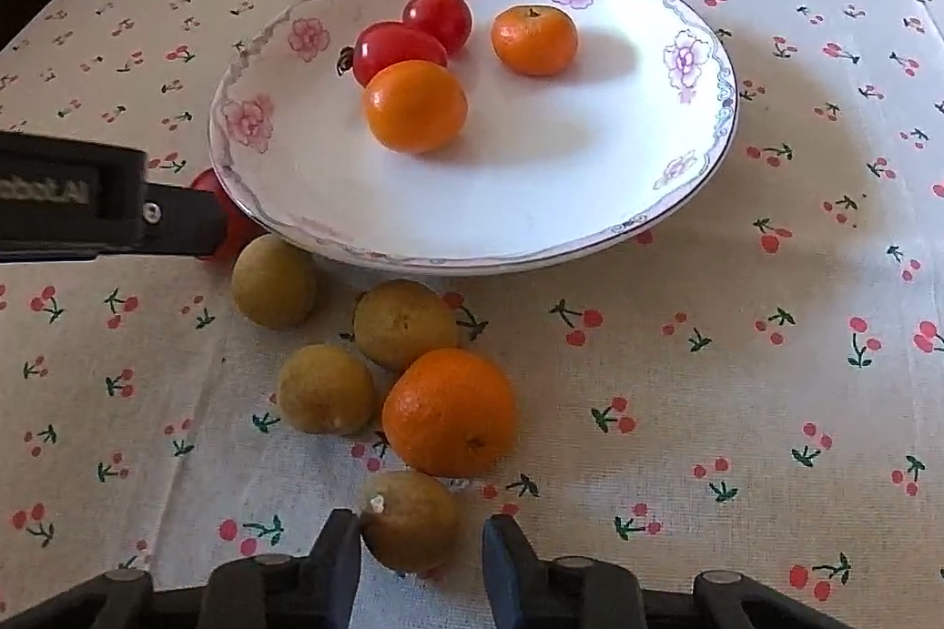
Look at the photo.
Query: With y measured upward from the image's bottom edge, is the y of the brown-green fruit at (413, 523) less than the y of the orange at (450, 411)?
Result: yes
Query: After applying np.flipud to the image, which would appear lower, the orange at (450, 411) or the brown-green fruit at (413, 523)?
Result: the orange
